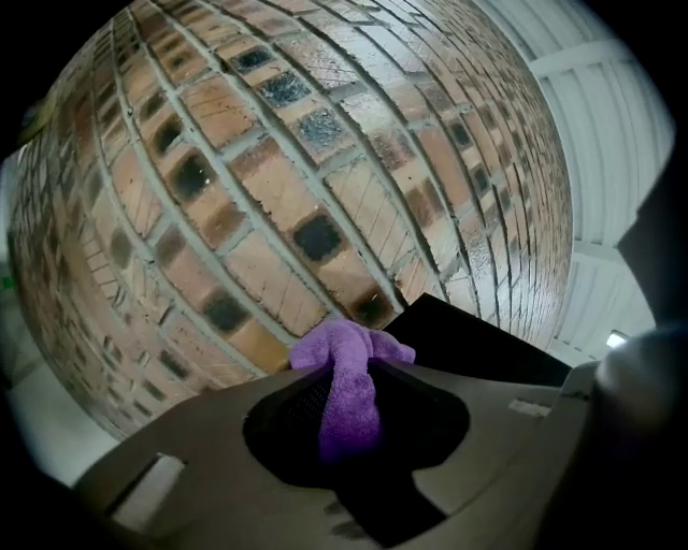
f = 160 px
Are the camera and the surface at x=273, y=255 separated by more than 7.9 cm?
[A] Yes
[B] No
A

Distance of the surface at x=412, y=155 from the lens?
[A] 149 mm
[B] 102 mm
A

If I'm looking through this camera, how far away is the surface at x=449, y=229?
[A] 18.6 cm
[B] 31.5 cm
A

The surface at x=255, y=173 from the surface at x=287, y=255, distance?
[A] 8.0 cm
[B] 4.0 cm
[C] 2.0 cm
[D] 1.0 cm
A

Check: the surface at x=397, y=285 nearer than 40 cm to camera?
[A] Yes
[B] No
A

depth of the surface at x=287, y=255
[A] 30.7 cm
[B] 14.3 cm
B

